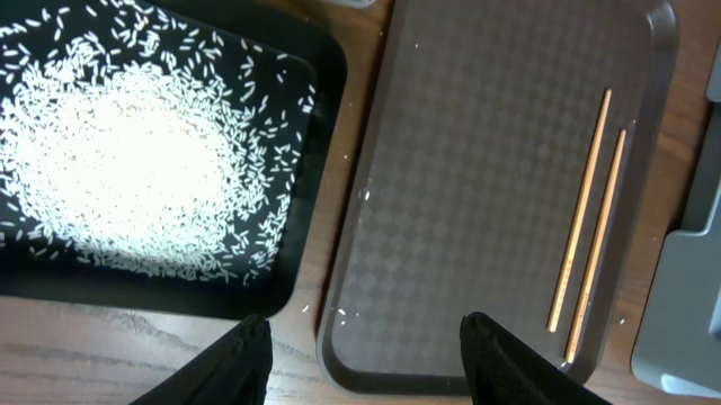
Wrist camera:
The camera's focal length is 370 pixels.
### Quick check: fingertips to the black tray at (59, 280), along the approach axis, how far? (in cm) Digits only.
9.6

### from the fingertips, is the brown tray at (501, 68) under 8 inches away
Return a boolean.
False

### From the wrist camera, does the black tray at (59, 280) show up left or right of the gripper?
left

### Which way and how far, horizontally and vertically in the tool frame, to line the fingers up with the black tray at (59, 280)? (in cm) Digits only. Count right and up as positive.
-17.4, -6.0

